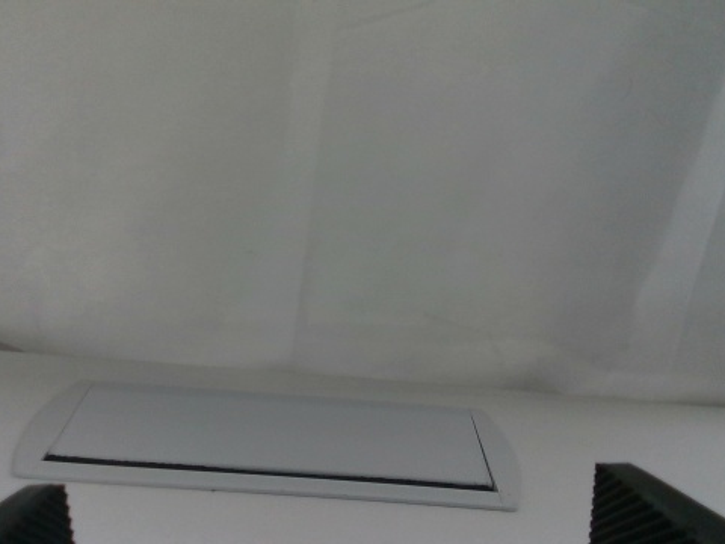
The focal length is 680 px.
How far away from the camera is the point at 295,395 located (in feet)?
1.777

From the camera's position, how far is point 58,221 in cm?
52.9

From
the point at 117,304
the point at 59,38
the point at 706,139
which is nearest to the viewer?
the point at 59,38

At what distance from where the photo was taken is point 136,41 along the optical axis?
0.472 m

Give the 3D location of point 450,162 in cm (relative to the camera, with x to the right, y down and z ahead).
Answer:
(6.6, -8.2, 51.5)

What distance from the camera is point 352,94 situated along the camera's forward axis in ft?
1.604

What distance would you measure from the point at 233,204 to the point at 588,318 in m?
0.307

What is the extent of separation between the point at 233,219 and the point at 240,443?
0.555ft

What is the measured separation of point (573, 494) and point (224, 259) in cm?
30.8

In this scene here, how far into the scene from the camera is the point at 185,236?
21.00 inches

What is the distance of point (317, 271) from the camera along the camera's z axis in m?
0.549

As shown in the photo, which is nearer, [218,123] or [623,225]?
[218,123]

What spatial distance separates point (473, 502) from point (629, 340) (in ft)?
0.754

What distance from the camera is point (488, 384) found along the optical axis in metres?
0.601

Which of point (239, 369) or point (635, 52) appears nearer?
point (635, 52)

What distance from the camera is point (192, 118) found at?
0.494 meters

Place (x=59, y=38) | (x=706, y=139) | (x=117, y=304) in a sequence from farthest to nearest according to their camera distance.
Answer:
(x=117, y=304)
(x=706, y=139)
(x=59, y=38)

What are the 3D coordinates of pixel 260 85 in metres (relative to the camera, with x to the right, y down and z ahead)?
(-0.072, -0.132, 0.484)

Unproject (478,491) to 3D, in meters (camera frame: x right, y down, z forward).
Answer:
(0.076, 0.146, 0.457)

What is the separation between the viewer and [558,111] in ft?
1.654

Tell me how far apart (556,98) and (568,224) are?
10.0 cm

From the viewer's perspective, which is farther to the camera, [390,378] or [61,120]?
[390,378]

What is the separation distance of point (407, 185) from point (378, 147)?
3.7 centimetres
